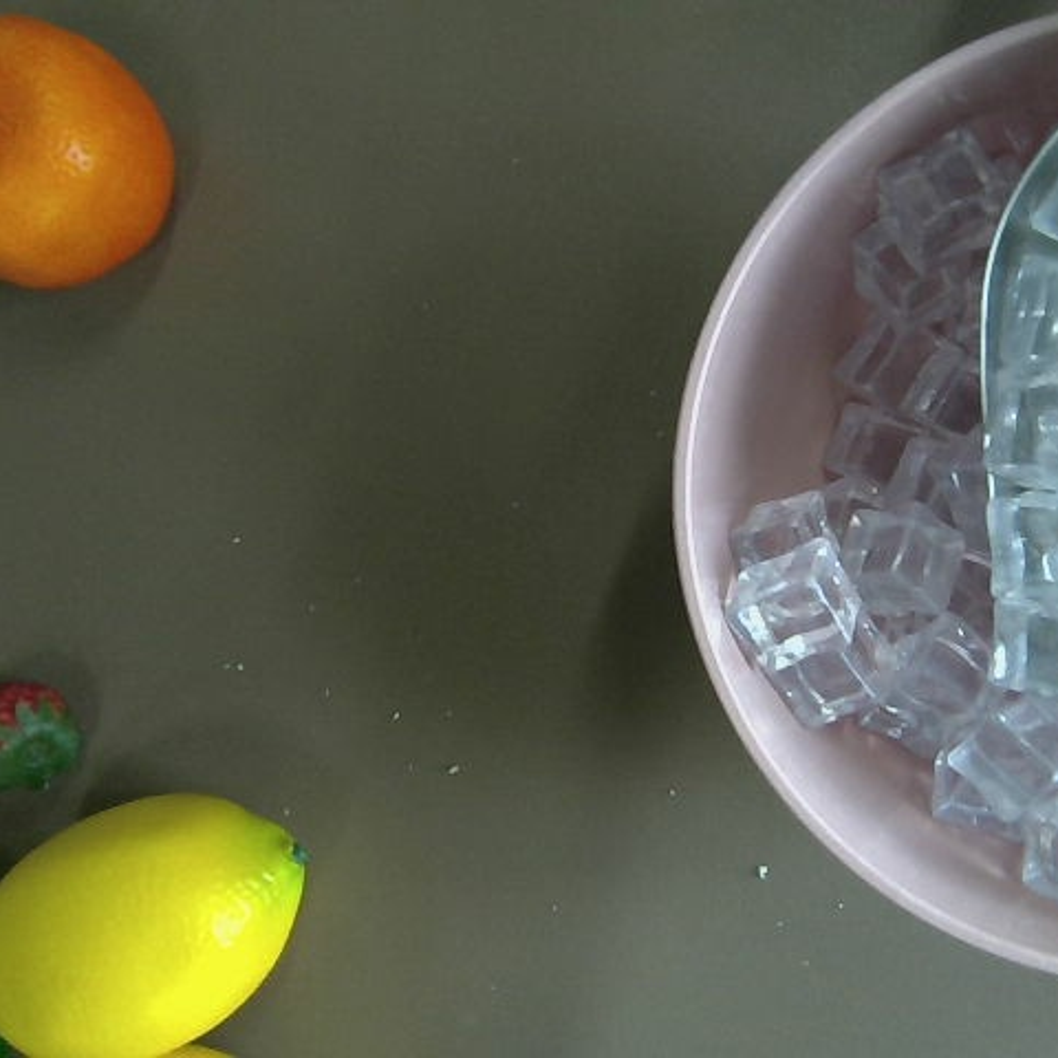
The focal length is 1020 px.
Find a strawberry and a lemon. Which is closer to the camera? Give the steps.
Strawberry: pixel (12, 735), depth: about 29.9 cm
Lemon: pixel (137, 924), depth: about 26.2 cm
Depths: 26.2 < 29.9
Answer: lemon
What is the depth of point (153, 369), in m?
0.320
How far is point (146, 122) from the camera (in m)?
0.293
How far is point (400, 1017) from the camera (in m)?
0.318
